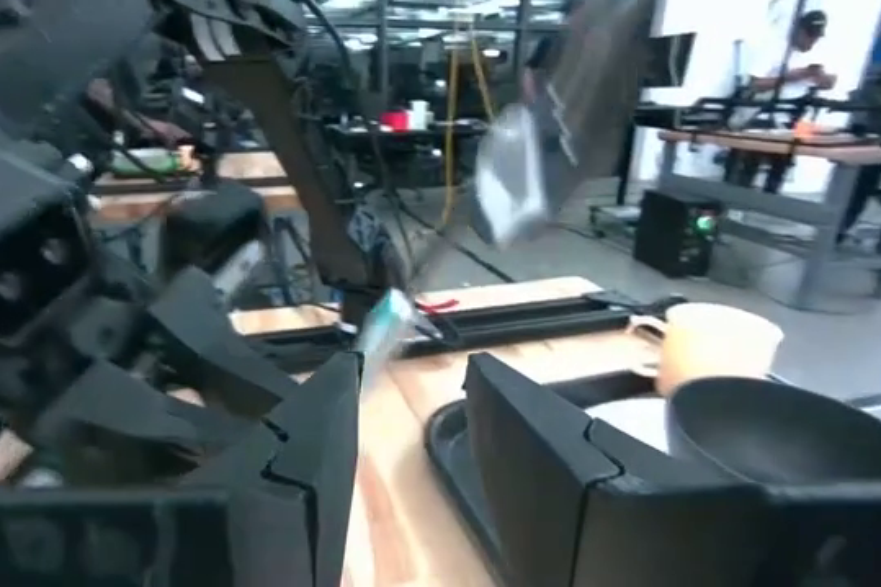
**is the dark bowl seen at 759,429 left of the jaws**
No.

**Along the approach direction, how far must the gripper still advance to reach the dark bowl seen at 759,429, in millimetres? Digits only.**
237

